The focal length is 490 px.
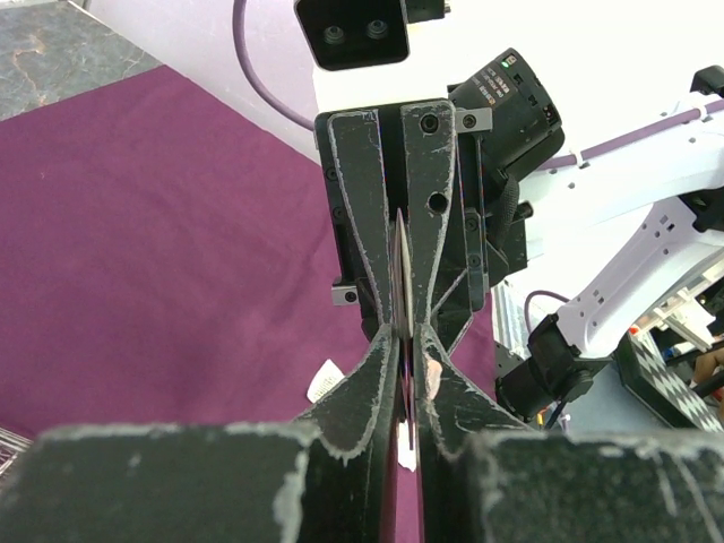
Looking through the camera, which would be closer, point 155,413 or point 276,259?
point 155,413

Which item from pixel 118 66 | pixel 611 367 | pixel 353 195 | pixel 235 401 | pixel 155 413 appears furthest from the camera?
pixel 611 367

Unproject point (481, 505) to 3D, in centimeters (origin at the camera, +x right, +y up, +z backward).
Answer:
(0.8, -1.5, -3.1)

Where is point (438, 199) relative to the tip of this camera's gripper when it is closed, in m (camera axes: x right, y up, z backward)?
(0.017, 0.048, -0.047)

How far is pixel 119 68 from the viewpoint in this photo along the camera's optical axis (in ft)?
2.131

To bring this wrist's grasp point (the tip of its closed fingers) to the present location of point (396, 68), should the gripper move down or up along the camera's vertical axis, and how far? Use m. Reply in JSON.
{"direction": "up", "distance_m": 0.108}

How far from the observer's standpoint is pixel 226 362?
0.436m

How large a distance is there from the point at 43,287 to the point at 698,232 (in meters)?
0.538

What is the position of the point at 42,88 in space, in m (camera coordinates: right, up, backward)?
(-0.332, 0.191, -0.545)

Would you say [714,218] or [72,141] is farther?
[72,141]

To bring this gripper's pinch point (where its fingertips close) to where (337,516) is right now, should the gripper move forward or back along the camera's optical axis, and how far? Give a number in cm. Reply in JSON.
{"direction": "back", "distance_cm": 10.2}

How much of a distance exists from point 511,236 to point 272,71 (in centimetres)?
54.0

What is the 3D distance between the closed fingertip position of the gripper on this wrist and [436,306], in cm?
4.8

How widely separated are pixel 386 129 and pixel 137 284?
317 mm

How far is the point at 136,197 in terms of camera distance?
20.13 inches

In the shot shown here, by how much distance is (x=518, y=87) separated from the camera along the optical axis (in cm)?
26.5

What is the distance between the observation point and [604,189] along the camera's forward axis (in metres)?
0.338

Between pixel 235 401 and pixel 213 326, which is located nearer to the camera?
pixel 235 401

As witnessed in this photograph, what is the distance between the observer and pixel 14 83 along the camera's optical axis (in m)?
0.528

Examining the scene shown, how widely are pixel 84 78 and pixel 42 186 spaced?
0.206m

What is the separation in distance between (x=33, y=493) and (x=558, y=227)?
359mm

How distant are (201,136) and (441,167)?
0.529 metres

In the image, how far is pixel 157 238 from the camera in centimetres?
49.0

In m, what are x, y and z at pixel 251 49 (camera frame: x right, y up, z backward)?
(-0.157, 0.322, -0.726)

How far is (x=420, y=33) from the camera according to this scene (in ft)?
0.689

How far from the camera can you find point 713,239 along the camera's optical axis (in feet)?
1.306

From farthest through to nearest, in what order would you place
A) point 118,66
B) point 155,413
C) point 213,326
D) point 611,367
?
point 611,367 > point 118,66 > point 213,326 > point 155,413
